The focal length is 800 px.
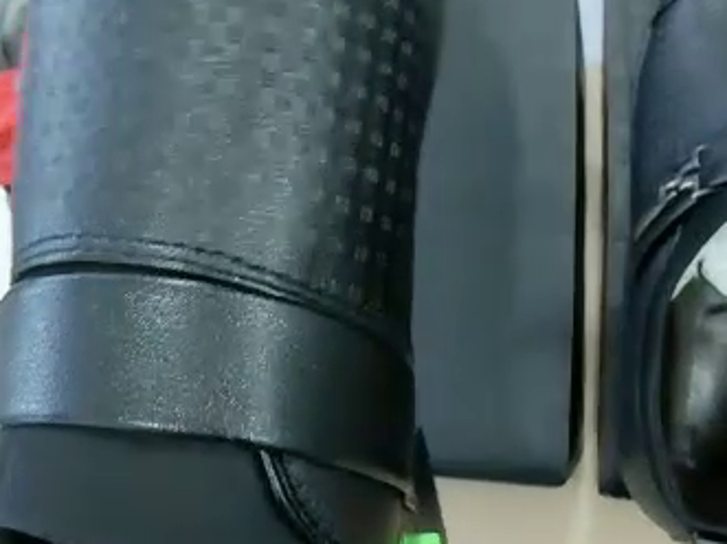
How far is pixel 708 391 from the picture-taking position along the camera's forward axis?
275mm

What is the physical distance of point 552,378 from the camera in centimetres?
33.3

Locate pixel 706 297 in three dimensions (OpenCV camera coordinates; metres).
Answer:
(0.128, 0.007, 0.280)

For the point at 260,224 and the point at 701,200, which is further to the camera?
the point at 701,200

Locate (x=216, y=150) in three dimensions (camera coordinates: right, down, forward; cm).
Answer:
(-1.8, -1.5, 9.8)

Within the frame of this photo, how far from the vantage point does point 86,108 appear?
0.099 meters

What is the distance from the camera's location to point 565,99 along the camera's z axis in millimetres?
325

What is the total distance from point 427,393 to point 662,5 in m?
0.197

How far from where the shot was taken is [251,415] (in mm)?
93

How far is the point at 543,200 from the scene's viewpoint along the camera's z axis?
0.331m

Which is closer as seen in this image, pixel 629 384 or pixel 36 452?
pixel 36 452

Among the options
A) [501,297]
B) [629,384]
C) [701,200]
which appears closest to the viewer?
[701,200]

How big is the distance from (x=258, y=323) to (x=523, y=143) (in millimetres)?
258

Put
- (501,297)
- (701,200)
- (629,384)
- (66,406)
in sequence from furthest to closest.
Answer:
(501,297)
(629,384)
(701,200)
(66,406)

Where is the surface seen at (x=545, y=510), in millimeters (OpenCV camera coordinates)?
(94, 122, 390)

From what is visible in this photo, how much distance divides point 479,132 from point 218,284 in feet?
0.856

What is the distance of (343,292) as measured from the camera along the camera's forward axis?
0.103m

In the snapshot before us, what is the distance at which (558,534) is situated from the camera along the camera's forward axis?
0.386 meters

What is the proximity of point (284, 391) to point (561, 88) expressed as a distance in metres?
0.265

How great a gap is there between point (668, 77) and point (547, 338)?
4.79 inches

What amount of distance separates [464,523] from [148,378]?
34.3 centimetres

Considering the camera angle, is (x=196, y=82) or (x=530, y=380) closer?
(x=196, y=82)

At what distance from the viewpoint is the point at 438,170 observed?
348 millimetres
